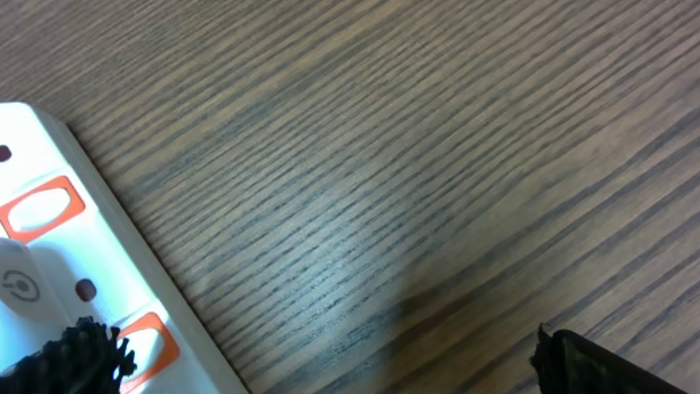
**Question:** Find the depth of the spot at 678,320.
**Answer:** 130 mm

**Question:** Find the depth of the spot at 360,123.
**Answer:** 151 mm

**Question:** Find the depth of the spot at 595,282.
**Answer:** 134 mm

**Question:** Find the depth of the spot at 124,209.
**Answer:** 150 mm

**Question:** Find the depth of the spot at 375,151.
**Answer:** 148 mm

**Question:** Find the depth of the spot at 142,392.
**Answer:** 113 mm

